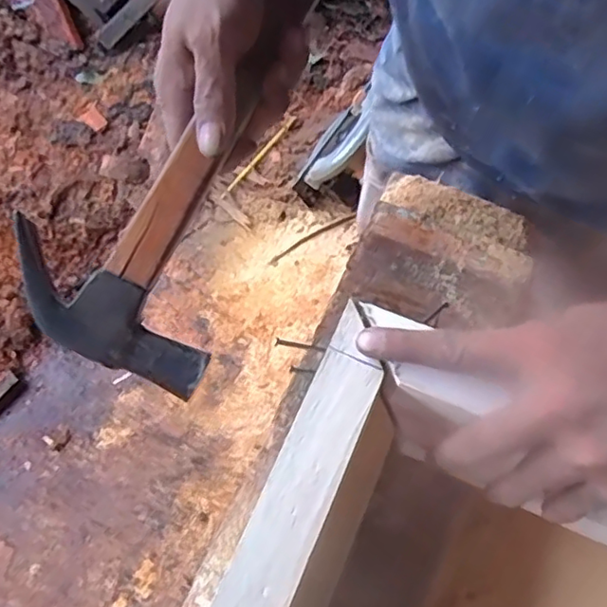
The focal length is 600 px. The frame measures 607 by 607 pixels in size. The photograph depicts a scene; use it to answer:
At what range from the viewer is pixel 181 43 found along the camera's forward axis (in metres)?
0.317

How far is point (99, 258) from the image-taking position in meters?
1.311

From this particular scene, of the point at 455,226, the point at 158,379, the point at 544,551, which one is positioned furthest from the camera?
the point at 455,226

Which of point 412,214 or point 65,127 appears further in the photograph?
point 65,127

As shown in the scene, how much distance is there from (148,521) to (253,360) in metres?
0.362

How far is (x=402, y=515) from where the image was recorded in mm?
355

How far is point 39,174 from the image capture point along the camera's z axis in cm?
130.3

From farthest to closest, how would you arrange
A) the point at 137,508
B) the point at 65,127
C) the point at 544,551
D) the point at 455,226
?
the point at 65,127, the point at 137,508, the point at 455,226, the point at 544,551

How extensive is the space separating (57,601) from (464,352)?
111.7 centimetres

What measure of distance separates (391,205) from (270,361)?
2.811 feet

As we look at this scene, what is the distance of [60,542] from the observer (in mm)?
1159

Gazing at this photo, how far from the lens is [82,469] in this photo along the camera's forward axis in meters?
1.211

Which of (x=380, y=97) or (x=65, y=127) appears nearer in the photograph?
(x=380, y=97)

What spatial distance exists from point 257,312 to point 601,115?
1.076 m

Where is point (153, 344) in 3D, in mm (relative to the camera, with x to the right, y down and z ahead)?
(-78, 21, 316)

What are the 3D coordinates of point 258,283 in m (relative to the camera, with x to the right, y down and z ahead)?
(-0.100, -0.050, 1.354)

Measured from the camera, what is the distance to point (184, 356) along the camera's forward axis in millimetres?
317

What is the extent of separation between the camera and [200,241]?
55.55 inches

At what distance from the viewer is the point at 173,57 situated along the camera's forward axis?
1.056 feet

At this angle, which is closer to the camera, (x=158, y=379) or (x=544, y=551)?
(x=158, y=379)

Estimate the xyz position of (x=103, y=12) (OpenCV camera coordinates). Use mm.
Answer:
(-460, -675, 1359)

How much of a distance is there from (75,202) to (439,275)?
1.109m

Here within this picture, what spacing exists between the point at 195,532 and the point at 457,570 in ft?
2.875
